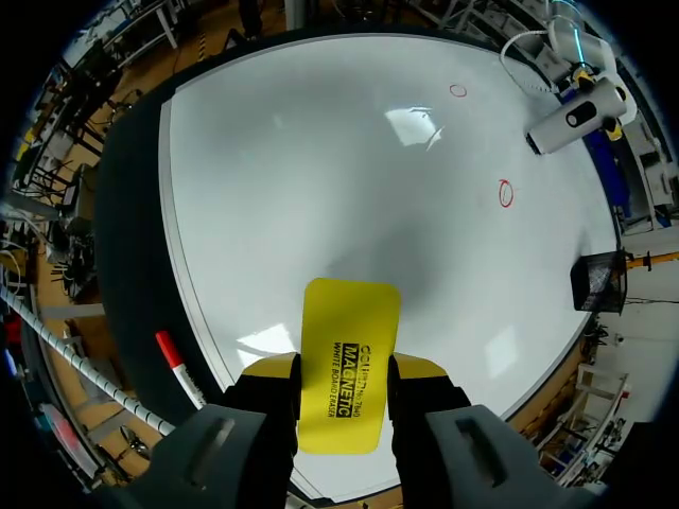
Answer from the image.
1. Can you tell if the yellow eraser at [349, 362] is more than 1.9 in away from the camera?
Yes
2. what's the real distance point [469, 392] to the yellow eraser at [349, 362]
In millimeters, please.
174 mm
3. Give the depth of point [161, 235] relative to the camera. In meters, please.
0.163 m
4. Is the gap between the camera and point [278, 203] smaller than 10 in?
Yes
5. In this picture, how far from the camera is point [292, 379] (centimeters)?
8.4 cm
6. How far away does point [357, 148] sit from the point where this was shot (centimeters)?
18.6 cm
